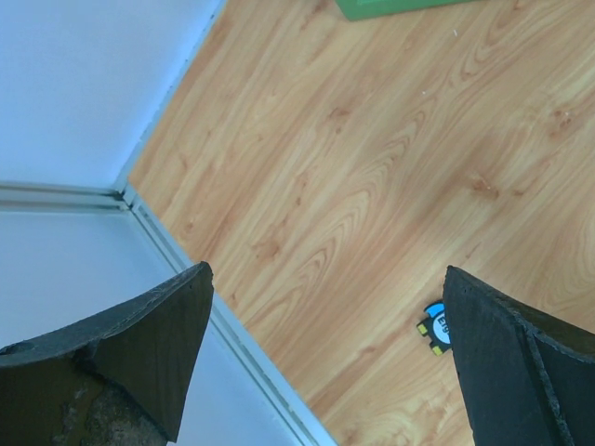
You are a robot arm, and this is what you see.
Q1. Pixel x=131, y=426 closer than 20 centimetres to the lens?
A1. yes

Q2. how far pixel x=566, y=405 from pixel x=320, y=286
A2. 40.7 centimetres

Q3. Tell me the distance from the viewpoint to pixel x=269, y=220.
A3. 51.1 centimetres

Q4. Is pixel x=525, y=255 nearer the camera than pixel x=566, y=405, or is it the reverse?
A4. pixel x=566, y=405

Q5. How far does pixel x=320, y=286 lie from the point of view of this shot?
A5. 47.3 centimetres

